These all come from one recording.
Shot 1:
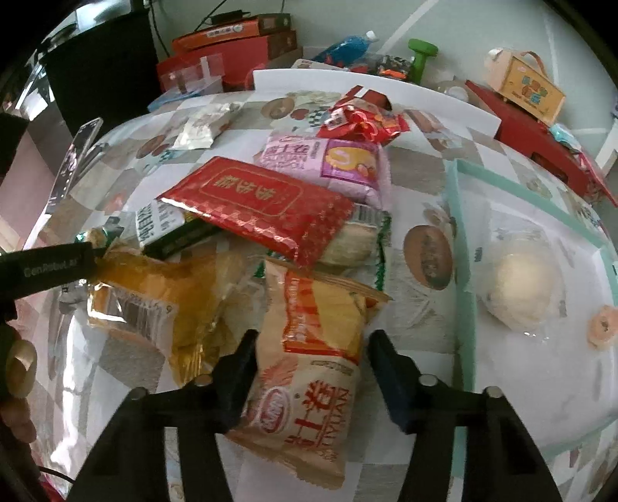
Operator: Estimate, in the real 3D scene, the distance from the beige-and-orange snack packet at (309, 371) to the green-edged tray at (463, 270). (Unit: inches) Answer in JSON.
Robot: {"estimate_in": 4.4}
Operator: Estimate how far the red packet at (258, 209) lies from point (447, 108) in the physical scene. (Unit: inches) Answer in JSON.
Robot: {"estimate_in": 13.5}
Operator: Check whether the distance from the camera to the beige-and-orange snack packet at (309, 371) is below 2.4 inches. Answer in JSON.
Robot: {"estimate": false}
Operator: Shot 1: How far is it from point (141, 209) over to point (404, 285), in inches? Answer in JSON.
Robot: {"estimate_in": 7.5}
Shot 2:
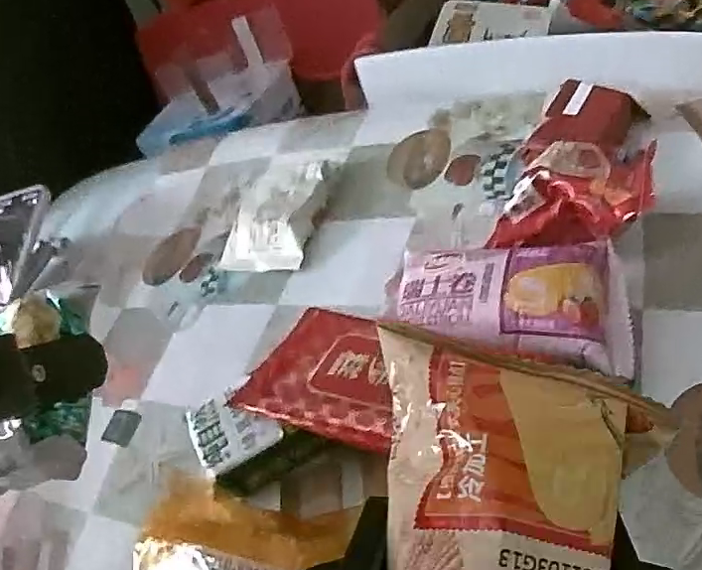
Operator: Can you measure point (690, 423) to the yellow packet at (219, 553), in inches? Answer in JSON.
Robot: {"estimate_in": 6.8}
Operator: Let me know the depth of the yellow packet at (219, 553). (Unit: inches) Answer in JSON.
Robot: {"estimate_in": 6.8}
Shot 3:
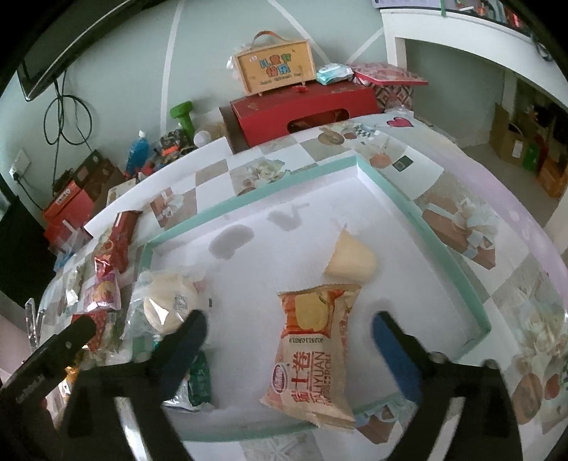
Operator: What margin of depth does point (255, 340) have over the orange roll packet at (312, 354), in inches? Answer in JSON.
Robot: {"estimate_in": 2.2}
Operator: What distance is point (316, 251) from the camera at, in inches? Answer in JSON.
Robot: {"estimate_in": 8.1}
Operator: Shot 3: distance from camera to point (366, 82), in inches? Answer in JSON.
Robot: {"estimate_in": 16.3}
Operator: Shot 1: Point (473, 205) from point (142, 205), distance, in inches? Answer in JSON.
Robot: {"estimate_in": 11.9}
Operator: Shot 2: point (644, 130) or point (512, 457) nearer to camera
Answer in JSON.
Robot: {"estimate": "point (512, 457)"}
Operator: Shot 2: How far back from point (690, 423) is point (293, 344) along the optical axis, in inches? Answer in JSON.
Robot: {"estimate_in": 2.3}
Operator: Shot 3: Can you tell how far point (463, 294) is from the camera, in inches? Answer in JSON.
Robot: {"estimate_in": 5.0}
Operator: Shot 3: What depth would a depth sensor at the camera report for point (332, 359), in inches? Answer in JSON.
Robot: {"estimate_in": 4.4}
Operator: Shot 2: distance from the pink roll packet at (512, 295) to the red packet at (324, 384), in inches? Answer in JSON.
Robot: {"estimate_in": 3.1}
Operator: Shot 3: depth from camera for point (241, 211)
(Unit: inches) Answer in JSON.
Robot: {"estimate_in": 10.0}
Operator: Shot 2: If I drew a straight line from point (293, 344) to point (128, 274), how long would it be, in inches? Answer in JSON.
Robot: {"estimate_in": 7.9}
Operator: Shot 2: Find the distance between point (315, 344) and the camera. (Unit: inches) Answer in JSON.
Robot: {"estimate_in": 9.7}
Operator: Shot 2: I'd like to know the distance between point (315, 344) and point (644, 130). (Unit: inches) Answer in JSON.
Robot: {"estimate_in": 9.0}
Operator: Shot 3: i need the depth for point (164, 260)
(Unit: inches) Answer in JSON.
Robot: {"estimate_in": 10.1}
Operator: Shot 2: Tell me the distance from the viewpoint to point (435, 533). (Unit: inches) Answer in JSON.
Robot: {"estimate_in": 3.4}
